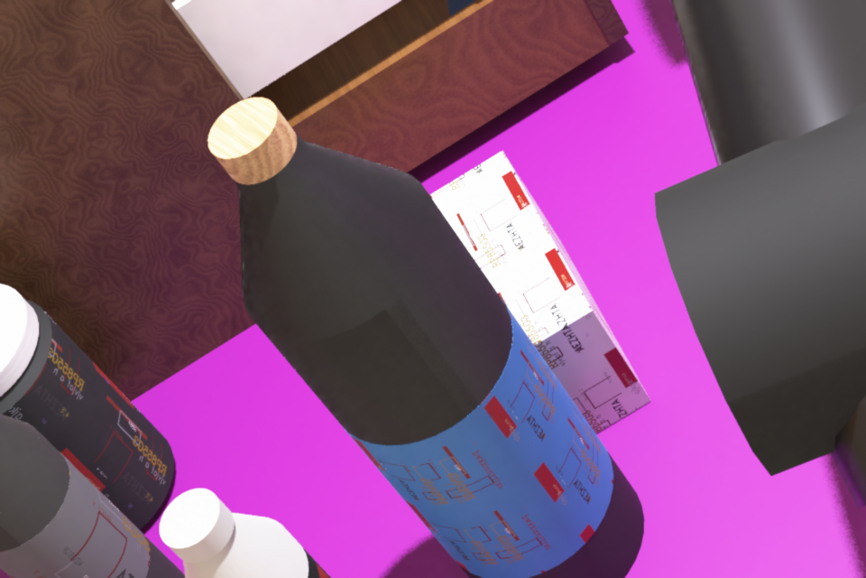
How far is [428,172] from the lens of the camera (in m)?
1.233

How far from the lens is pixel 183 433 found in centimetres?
119.2

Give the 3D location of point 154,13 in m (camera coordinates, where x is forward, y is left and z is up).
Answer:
(1.070, 0.138, 0.136)

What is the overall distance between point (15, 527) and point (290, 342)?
0.756 ft

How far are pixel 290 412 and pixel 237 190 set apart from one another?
0.404 ft

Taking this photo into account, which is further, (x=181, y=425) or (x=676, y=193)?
(x=181, y=425)

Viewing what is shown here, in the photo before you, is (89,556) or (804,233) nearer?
(804,233)

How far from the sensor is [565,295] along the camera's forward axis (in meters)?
1.020

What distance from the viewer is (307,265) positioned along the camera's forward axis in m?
0.837

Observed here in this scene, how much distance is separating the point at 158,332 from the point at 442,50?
22.2 centimetres

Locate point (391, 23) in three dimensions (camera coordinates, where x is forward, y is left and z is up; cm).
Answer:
(130.0, 2.5, 15.9)

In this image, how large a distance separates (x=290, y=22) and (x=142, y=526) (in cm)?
27.9

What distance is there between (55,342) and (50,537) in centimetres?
11.0

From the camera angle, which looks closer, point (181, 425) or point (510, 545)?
point (510, 545)

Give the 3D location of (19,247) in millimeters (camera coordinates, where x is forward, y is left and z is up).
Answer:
(1133, 217, 22)

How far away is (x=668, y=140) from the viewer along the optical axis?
1.164 m

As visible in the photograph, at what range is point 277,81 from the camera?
131.4 centimetres

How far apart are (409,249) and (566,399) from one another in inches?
5.82

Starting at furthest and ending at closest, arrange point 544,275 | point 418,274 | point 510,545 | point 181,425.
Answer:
point 181,425, point 544,275, point 510,545, point 418,274

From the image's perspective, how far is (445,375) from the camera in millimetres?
879

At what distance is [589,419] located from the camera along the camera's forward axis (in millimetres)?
1056

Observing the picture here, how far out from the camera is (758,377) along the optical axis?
2.283ft

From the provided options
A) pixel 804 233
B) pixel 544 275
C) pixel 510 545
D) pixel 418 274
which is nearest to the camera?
pixel 804 233
